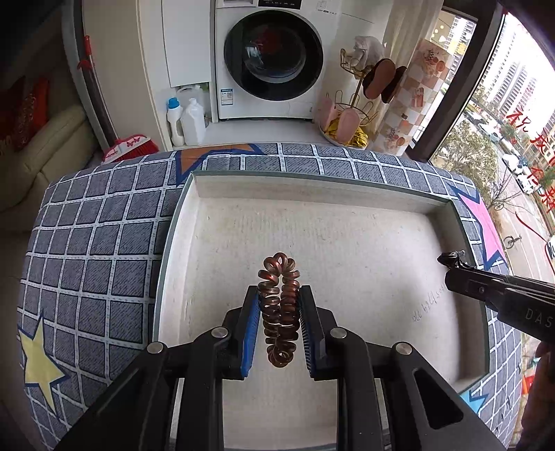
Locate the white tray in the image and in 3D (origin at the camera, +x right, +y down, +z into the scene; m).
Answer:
[312,194], at (0.031, -0.040, 0.198)

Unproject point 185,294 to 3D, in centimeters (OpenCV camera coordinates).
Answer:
(-7.4, 4.5, 15.2)

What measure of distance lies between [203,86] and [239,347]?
129.9 cm

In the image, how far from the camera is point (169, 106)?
84.8 centimetres

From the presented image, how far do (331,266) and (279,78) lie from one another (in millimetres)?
1021

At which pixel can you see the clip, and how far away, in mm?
[454,260], 133 mm

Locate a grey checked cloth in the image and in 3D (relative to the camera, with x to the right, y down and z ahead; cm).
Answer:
(104, 243), at (-17.9, 0.6, 16.5)

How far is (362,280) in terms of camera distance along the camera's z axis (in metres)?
0.172

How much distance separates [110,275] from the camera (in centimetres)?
15.1

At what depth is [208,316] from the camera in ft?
0.482

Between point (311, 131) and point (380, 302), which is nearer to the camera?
point (380, 302)

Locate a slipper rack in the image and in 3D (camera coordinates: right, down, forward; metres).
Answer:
(361, 104), at (0.512, -0.834, 1.090)

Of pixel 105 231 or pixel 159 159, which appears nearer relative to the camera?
pixel 105 231

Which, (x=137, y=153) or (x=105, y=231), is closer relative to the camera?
(x=105, y=231)

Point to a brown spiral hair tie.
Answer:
(279, 309)

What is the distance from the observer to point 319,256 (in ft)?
0.588

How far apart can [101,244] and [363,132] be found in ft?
4.519

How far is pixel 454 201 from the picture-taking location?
24.8 cm

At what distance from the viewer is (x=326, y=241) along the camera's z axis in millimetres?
187

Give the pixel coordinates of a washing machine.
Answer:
[274, 59]

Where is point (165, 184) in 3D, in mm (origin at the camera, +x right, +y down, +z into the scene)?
(-124, -58, 203)

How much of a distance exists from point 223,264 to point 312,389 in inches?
4.75

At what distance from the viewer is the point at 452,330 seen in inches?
6.03
